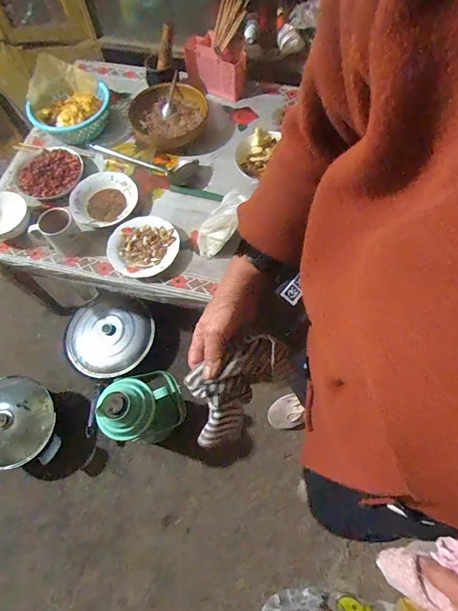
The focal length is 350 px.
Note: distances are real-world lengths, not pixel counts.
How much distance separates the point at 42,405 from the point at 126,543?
491 mm

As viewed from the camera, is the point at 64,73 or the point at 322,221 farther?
the point at 64,73

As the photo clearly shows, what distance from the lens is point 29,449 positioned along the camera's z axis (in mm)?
1013

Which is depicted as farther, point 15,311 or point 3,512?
point 15,311

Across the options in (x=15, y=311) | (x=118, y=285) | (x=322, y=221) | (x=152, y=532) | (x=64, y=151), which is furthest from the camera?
(x=15, y=311)

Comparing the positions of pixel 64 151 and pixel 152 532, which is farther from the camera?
pixel 152 532

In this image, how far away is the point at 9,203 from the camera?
88.6 cm

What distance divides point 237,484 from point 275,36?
144.1 centimetres

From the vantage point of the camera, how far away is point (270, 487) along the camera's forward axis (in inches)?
42.46

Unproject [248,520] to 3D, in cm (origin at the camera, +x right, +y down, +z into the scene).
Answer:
(5.9, 64.9, 104.4)

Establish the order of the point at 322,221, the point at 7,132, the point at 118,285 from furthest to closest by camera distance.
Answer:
the point at 7,132, the point at 118,285, the point at 322,221

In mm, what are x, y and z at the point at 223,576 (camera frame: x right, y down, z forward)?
(-16, 780, 997)

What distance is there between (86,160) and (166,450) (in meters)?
0.913

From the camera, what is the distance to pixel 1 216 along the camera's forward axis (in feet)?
2.910

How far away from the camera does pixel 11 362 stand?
129.4 centimetres

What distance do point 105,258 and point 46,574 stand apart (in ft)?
3.170

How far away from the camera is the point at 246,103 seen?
106.3 centimetres

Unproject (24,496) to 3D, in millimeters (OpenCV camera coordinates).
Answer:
(-627, 584, 1059)

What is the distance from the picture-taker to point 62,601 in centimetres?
101.0

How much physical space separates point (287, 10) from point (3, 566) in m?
1.887

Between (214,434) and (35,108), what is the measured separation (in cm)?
107.8

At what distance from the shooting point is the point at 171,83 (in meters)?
1.003

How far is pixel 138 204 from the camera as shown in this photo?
0.914 m
